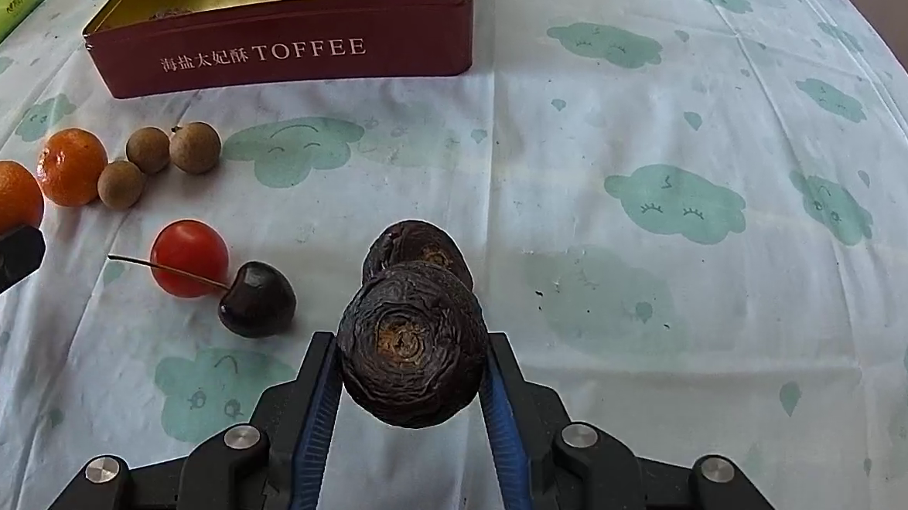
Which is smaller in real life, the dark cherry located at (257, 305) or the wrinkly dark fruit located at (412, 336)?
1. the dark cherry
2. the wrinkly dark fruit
1.
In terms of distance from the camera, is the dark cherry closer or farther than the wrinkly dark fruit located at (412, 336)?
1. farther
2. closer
1.
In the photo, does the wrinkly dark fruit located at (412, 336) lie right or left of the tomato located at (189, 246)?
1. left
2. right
2.
